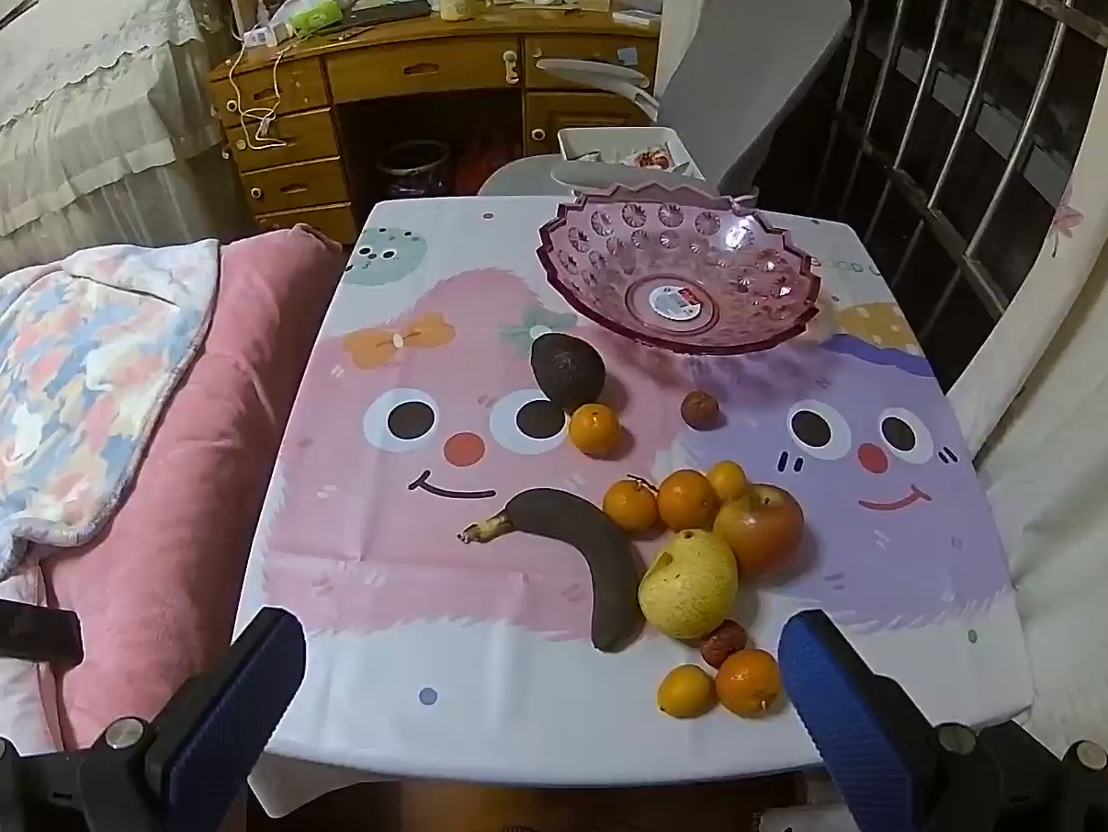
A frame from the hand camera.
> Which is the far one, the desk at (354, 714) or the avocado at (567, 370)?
avocado
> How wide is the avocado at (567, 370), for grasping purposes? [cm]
5.7
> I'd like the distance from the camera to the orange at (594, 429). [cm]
43.6
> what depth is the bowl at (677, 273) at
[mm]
586
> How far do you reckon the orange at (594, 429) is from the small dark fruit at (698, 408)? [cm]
9.4
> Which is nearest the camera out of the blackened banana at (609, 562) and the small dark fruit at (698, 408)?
blackened banana
